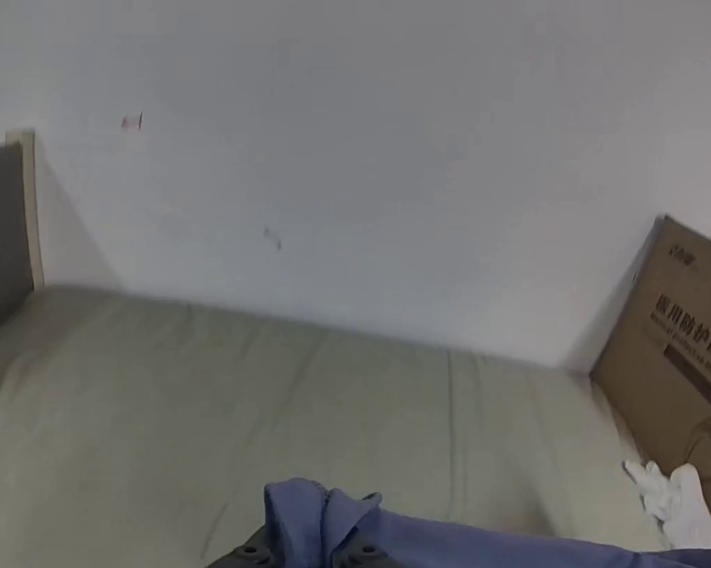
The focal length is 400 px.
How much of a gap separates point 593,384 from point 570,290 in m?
0.28

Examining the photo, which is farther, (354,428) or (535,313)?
(535,313)

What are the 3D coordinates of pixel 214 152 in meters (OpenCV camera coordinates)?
(-0.279, -0.279, 0.762)

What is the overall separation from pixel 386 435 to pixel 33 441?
52.3 centimetres

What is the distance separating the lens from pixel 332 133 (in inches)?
30.17

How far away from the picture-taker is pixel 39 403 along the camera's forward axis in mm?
446

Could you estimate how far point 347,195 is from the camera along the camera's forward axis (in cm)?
81.5

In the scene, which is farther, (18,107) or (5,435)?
(18,107)

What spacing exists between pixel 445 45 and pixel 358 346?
651mm

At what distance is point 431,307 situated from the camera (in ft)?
3.03

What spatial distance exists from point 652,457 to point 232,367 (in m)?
0.94

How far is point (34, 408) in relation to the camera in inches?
17.05

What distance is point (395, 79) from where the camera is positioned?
732 mm

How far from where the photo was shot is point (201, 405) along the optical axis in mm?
546

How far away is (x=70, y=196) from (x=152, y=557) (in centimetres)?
80.7

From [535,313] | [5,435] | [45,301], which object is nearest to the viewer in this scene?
[5,435]

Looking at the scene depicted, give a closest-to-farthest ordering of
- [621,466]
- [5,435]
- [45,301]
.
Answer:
[5,435], [621,466], [45,301]

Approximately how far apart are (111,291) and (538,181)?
100.5 cm

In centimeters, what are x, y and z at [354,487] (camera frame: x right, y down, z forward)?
(0.2, 26.2, 46.8)

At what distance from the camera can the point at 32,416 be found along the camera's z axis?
1.371 ft

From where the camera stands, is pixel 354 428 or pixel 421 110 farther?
pixel 421 110

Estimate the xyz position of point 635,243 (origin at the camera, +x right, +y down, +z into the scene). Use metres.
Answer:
(0.725, -0.137, 0.883)

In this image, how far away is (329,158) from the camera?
0.79m
